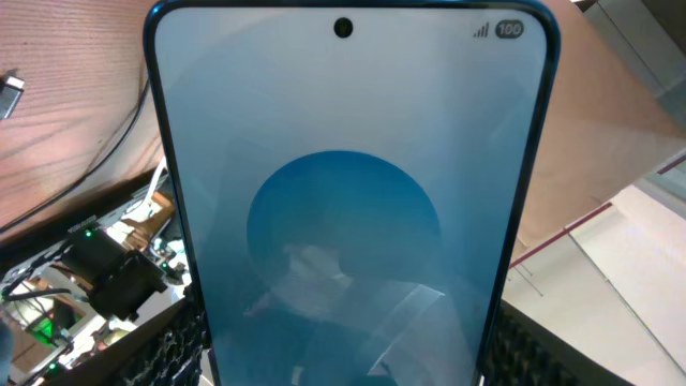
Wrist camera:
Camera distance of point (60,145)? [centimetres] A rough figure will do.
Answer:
33
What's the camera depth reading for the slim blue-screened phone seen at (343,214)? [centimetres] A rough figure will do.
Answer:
8
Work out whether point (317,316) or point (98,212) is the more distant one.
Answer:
point (98,212)
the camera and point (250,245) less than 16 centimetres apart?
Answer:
Yes.
